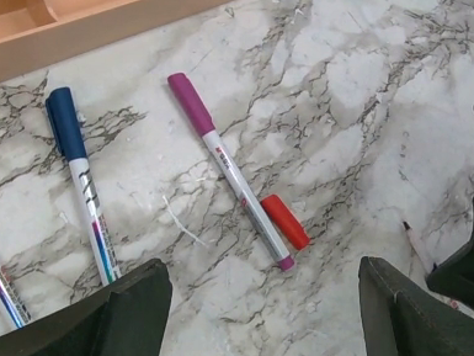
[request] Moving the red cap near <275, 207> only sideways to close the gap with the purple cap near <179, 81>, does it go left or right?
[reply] left
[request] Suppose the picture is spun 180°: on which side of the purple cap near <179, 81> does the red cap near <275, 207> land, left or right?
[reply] left
